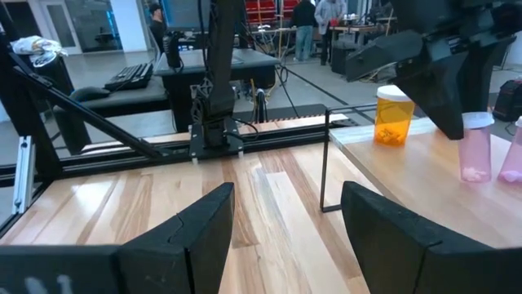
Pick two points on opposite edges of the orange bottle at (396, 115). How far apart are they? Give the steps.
Real size ≈ 4.0 cm
Opposite edges: (376, 114), (411, 117)
Apparent size = √((411 - 376)² + (117 - 114)²) = 35 px
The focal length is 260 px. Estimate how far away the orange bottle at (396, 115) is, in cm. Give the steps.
Distance from the camera = focal length · real size / apparent size = 260 · 4.0 / 35 = 29.7 cm
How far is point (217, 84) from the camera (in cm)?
54.2
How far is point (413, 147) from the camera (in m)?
0.321
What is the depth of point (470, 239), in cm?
6.2
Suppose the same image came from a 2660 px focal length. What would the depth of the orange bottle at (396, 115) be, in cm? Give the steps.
Distance from the camera = focal length · real size / apparent size = 2660 · 4.0 / 35 = 304.0 cm
